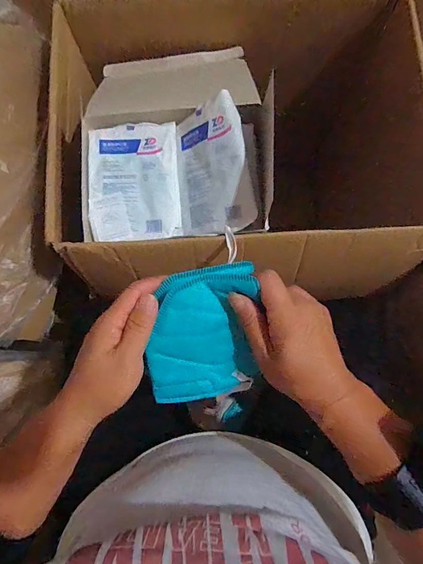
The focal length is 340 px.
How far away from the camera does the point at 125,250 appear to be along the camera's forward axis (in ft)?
1.523

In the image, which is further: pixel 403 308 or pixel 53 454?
pixel 403 308

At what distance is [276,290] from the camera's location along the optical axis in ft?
0.854

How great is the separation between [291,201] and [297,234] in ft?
1.061

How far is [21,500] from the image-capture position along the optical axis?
0.812 feet

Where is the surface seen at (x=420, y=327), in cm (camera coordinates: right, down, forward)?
(32.6, 7.0, 53.2)

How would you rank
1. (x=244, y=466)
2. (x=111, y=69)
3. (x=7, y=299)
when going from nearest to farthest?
(x=244, y=466), (x=7, y=299), (x=111, y=69)

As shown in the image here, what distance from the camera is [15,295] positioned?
53.2 cm

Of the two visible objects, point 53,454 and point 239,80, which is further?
point 239,80

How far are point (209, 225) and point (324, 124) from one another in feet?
1.236

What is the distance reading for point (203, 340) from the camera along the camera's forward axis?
0.946 feet

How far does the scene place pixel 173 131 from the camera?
0.516 metres

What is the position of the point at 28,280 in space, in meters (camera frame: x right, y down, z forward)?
(-0.295, -0.003, 0.547)

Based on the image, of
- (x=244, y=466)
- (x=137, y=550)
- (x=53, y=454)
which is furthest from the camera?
(x=244, y=466)

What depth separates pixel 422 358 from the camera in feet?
1.693

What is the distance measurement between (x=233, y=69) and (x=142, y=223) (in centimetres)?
36.2

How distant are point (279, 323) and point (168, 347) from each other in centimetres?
9.4

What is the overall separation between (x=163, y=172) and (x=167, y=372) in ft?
1.081

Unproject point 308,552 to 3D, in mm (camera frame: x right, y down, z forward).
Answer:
(64, 178, 224)

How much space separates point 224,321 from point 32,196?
441 mm

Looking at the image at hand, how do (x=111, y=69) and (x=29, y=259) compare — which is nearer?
(x=29, y=259)

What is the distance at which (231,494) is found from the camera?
0.988 feet

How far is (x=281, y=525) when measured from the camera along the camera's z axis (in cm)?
25.1
